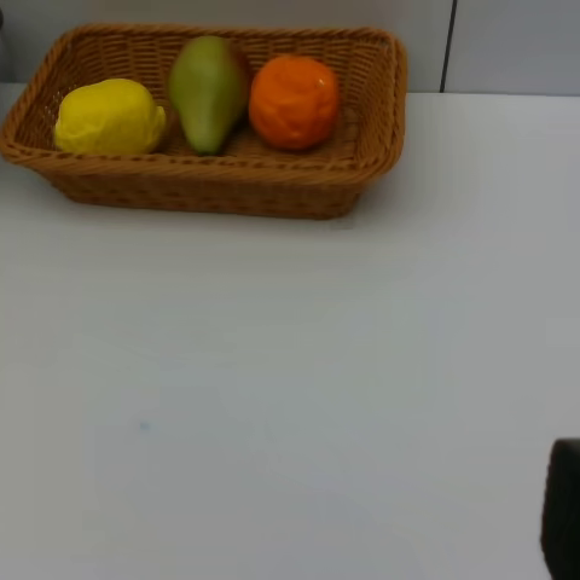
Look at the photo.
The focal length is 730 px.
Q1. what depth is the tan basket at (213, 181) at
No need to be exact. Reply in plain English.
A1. Measured from the camera, the tan basket is 529 millimetres away.

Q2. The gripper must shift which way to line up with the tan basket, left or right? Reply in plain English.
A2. To bring the tool in line with the tan basket, nudge it left.

